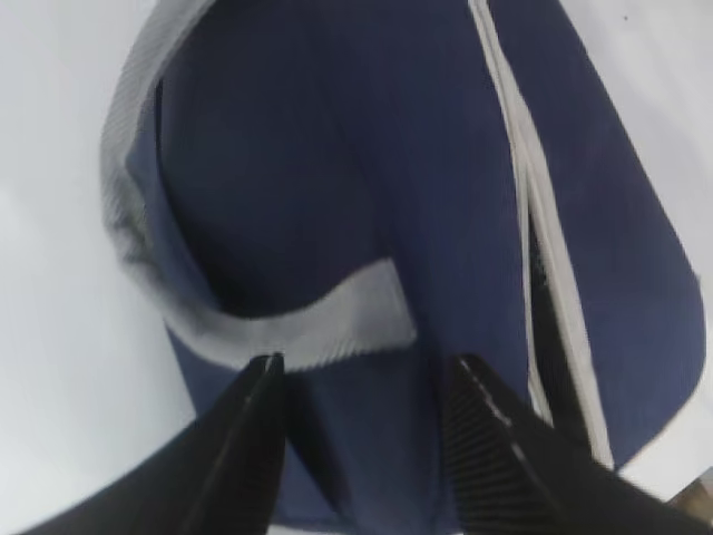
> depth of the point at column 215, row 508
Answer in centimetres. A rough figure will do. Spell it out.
seven centimetres
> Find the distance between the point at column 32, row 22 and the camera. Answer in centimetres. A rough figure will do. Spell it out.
twenty-nine centimetres
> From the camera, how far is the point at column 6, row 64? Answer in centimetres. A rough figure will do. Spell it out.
twenty-eight centimetres
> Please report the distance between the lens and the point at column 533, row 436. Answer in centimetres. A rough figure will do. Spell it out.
eight centimetres
